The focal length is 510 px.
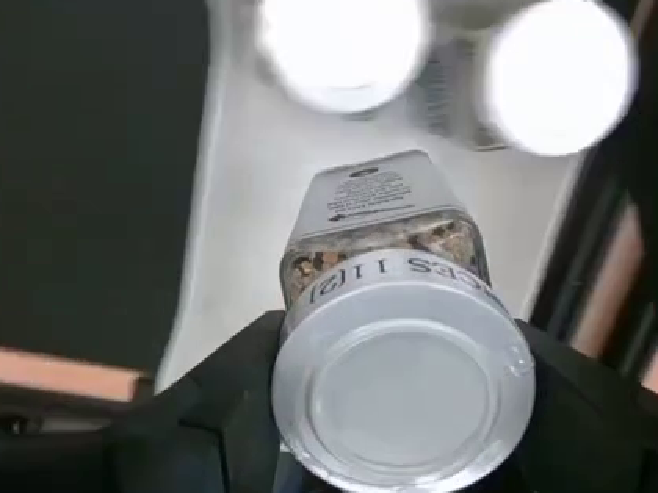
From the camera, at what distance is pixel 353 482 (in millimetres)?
88

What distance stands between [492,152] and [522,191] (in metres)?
0.029

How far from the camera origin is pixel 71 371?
0.290 meters

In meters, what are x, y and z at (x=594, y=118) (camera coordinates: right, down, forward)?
(0.084, -0.041, 0.156)

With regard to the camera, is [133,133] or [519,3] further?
[133,133]

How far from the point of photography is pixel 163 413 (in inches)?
2.51

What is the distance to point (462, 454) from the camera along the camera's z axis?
86 millimetres

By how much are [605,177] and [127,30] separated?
0.252 m

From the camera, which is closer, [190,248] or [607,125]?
[607,125]

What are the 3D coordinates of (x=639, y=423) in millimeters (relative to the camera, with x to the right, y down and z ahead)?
(39, 22, 62)

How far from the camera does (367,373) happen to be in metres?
0.084

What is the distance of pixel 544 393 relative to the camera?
8.1 cm

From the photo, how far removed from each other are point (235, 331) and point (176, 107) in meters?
0.123

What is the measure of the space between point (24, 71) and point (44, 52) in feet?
0.043

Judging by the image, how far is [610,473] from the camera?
64 mm

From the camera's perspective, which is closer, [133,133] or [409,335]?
[409,335]

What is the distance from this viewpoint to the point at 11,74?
9.50 inches

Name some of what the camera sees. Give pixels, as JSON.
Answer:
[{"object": "clear jar", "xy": [392, 269]}]
